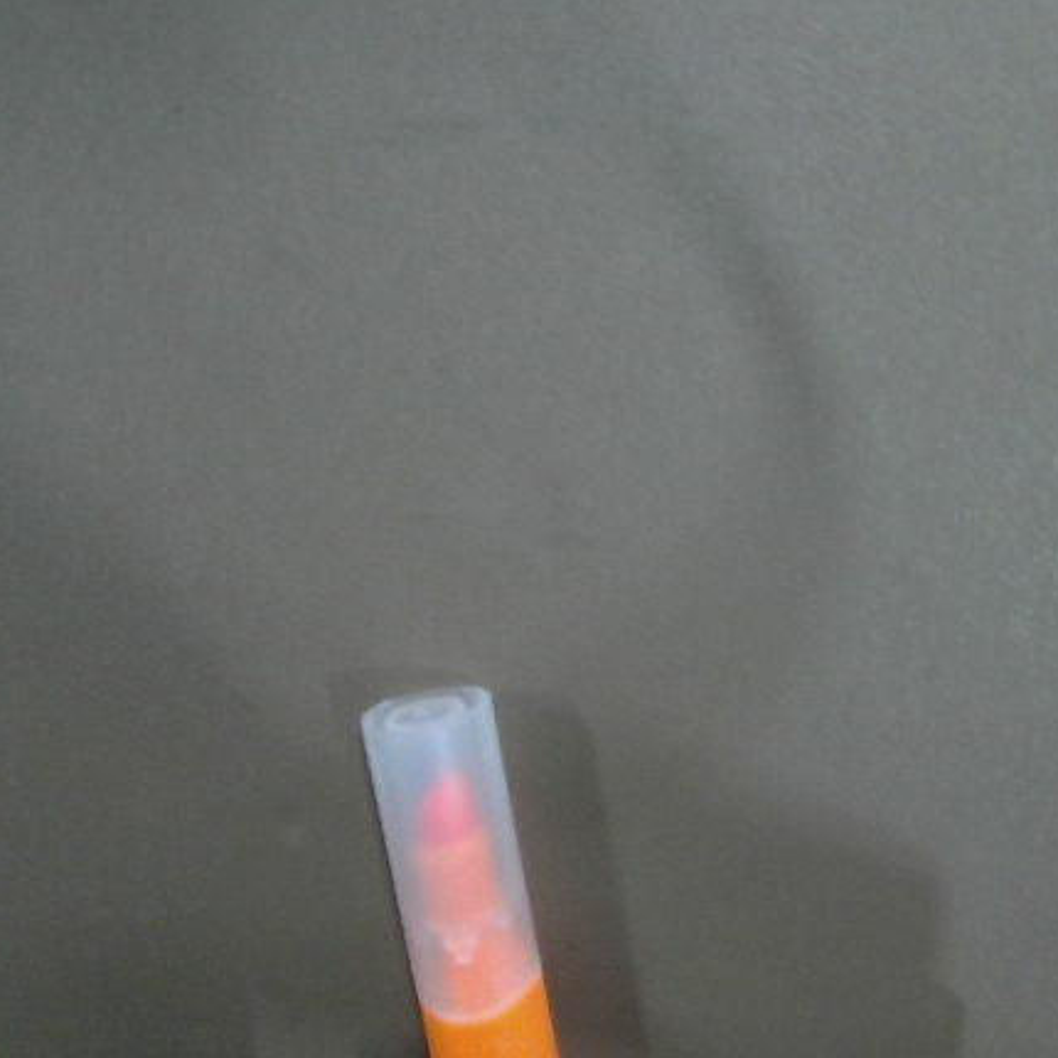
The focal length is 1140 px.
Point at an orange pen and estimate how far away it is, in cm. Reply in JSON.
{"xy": [431, 744], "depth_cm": 13.3}
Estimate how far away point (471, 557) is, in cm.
14.0
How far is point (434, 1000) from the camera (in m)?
0.137
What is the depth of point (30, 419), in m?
0.138
